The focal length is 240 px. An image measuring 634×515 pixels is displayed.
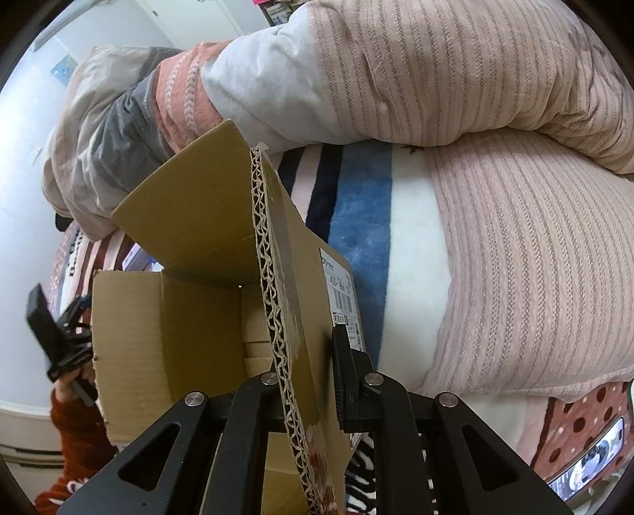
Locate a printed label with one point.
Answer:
[342, 293]

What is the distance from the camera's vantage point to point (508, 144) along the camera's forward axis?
0.175m

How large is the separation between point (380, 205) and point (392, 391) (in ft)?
0.770

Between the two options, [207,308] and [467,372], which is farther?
[207,308]

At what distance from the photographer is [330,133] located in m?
0.242

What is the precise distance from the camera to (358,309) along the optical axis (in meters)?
0.236

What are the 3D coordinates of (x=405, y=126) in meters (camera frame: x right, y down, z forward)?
(0.085, -0.146, 0.207)

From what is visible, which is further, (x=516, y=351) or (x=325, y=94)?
(x=325, y=94)

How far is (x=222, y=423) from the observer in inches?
2.57

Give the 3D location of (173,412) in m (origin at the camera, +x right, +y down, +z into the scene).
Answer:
(-0.047, 0.045, 0.057)

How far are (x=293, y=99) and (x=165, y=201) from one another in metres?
0.149

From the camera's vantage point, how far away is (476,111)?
15.1 centimetres

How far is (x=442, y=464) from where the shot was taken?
0.047 metres

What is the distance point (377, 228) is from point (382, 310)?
9.0cm

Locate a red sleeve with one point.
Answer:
[75, 440]

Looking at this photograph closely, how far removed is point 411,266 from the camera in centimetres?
23.9

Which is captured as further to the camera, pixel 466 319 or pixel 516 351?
pixel 466 319

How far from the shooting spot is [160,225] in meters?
0.151

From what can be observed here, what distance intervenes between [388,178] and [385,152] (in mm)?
47
